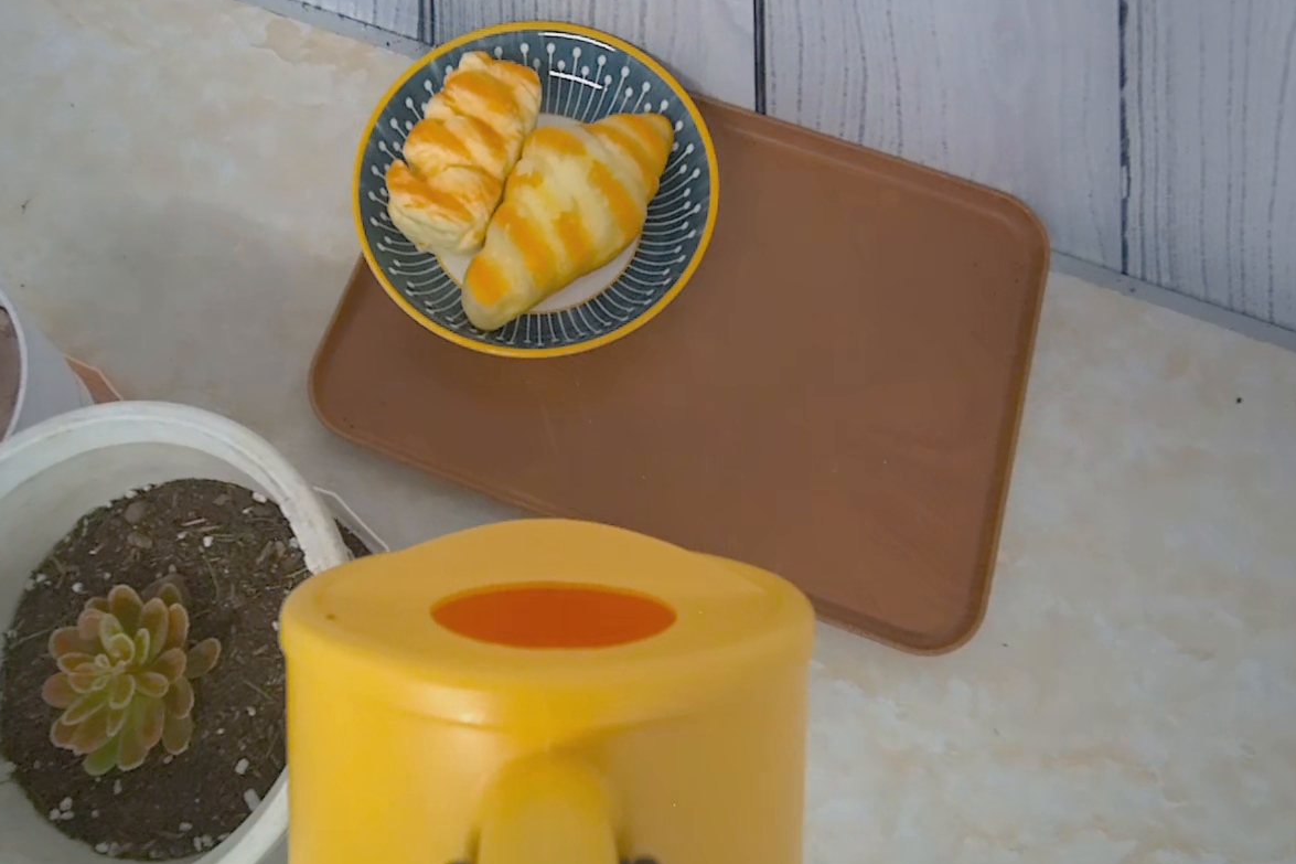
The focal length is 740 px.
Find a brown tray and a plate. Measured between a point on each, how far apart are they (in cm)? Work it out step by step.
Brown tray: pixel (796, 426), depth ≈ 41.7 cm
Plate: pixel (598, 72), depth ≈ 43.2 cm
Gap across the image ≈ 22.2 cm
Depth gap = 43.2 - 41.7 = 1.5 cm
Distance = √(gap across the image² + depth gap²) = √(22.2² + 1.5²) = 22.3 cm
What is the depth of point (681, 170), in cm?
42.7
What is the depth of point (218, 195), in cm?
46.6
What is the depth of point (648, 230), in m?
0.429
